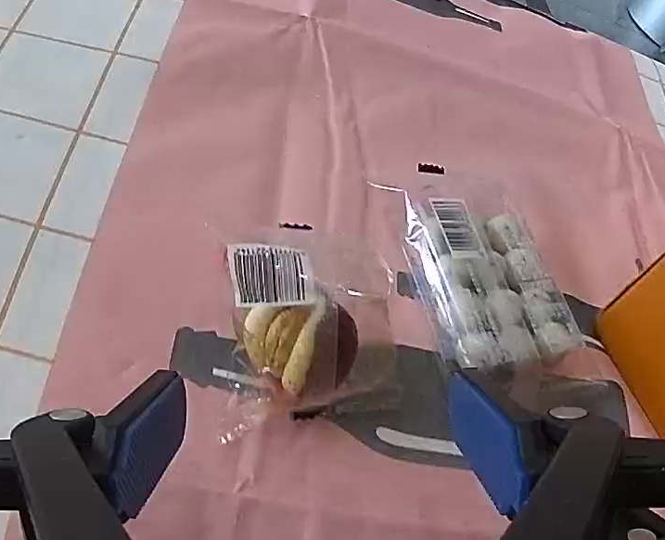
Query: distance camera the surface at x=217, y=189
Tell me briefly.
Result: Approximately 25.8 centimeters.
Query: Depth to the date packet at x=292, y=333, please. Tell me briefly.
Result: Somewhere near 19.7 centimeters.
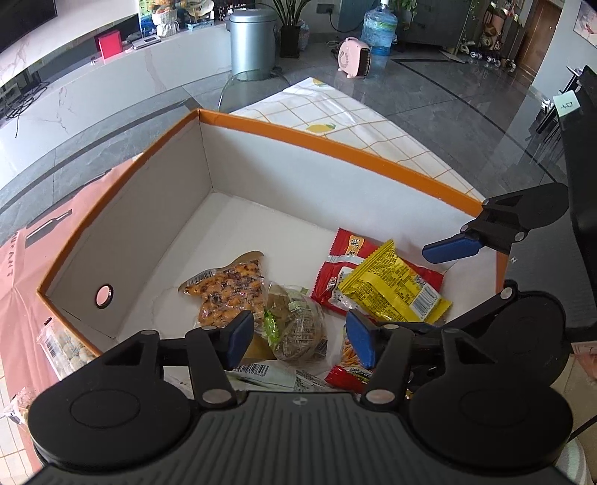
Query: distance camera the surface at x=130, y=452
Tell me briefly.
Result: Approximately 3.6 centimeters.
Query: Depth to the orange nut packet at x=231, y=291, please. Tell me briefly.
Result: Somewhere near 23.3 centimeters.
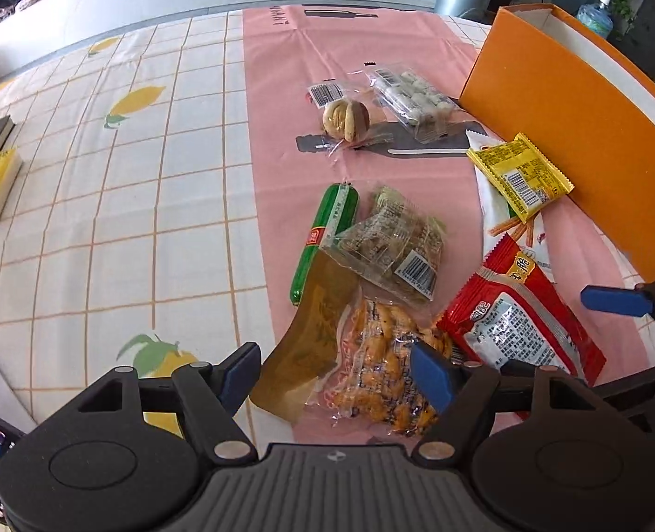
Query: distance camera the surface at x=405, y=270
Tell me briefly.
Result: Approximately 18.1 centimeters.
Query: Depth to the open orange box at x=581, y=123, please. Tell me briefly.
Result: Somewhere near 21.4 centimeters.
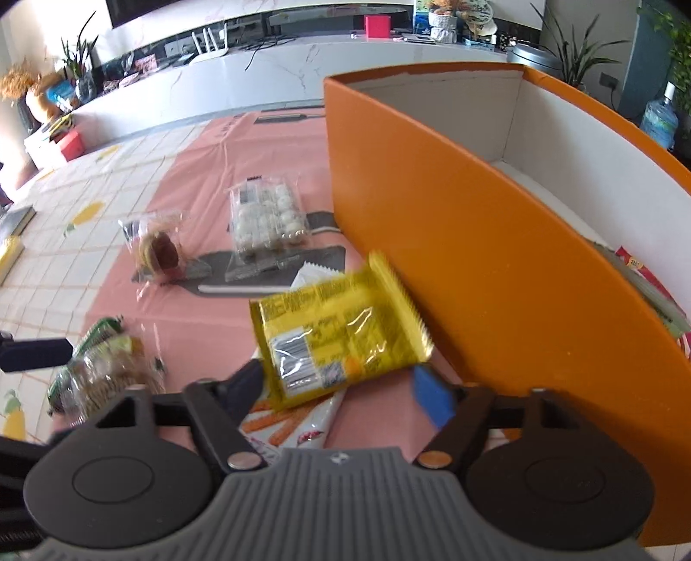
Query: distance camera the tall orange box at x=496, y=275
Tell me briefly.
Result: Approximately 11.3 centimeters.
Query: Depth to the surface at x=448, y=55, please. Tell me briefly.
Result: Somewhere near 117.3 centimeters.
